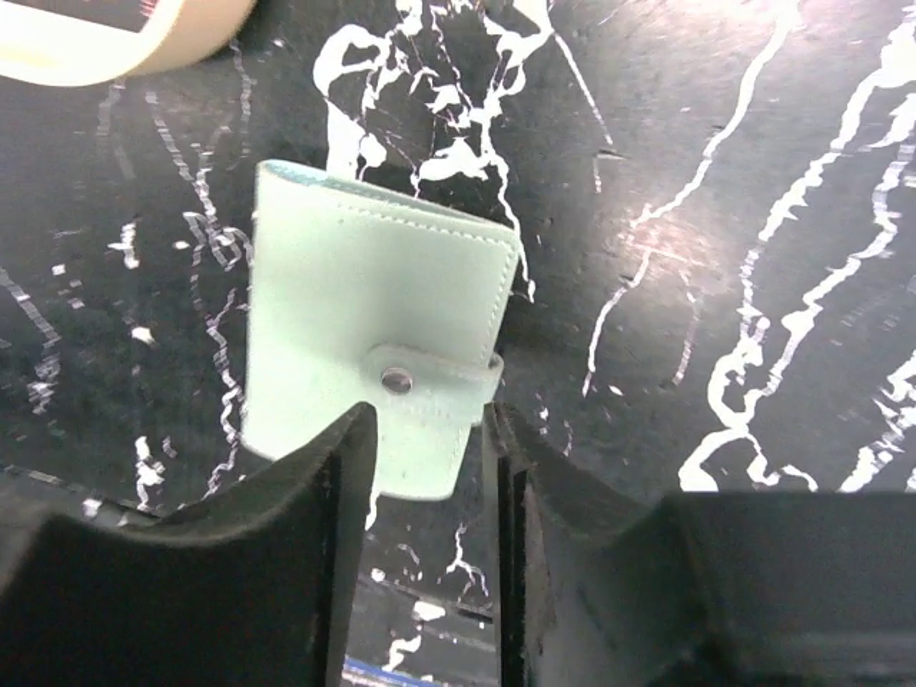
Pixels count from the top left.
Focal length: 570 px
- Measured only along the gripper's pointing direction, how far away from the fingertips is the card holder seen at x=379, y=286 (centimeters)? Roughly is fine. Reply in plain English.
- Ignoring sideways offset, the card holder seen at x=379, y=286 is ahead of the fingertips along the gripper's axis by 4 centimeters.
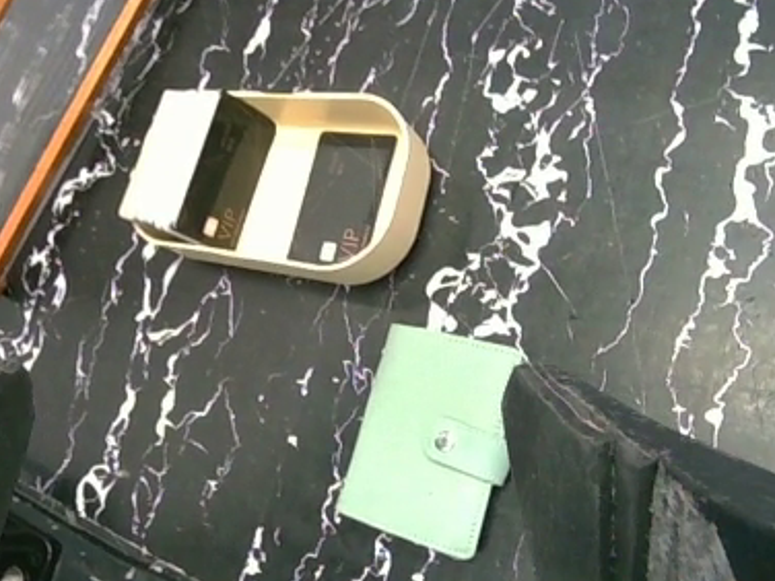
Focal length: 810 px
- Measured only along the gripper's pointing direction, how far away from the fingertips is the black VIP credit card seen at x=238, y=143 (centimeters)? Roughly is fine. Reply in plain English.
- Ignoring sideways offset, the black VIP credit card seen at x=238, y=143 is ahead of the fingertips along the gripper's axis by 30 centimeters.
